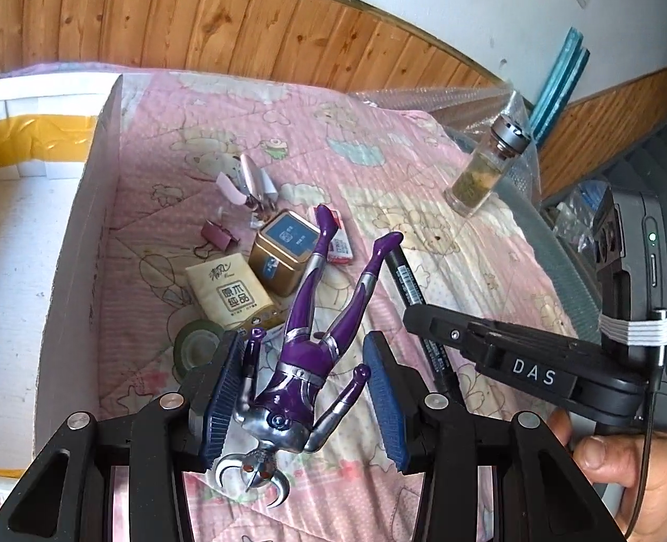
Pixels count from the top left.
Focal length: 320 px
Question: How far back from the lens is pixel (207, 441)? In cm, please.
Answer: 6.9 centimeters from the camera.

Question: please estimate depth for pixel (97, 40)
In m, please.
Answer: About 0.363 meters.

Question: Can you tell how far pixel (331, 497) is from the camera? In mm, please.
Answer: Around 193 millimeters.

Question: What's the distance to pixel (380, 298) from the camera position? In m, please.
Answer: Its depth is about 0.329 meters.

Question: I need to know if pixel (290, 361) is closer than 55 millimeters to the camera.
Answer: No.

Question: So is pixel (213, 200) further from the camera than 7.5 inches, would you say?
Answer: Yes.

